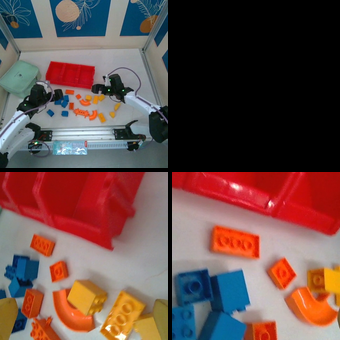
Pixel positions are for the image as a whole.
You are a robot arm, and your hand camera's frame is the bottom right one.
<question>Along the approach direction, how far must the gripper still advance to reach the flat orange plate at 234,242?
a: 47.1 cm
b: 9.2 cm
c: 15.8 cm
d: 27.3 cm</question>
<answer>c</answer>
